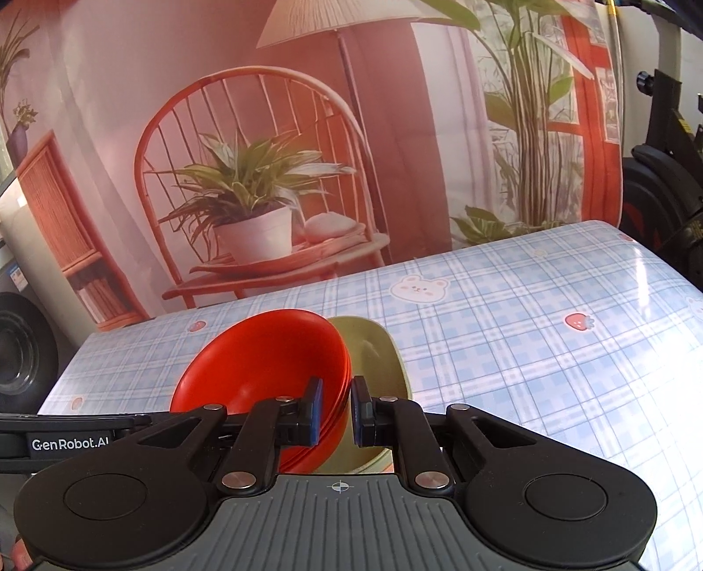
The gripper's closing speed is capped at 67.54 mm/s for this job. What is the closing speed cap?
The closing speed is capped at 67.54 mm/s.
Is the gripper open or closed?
Partly open
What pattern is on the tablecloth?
Blue and white plaid
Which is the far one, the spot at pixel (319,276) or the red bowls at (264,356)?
The spot at pixel (319,276)
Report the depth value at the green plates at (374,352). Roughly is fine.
10 in
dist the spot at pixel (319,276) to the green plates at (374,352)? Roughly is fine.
14 in
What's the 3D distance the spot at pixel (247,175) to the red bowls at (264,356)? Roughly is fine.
15 in
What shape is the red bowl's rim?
Round
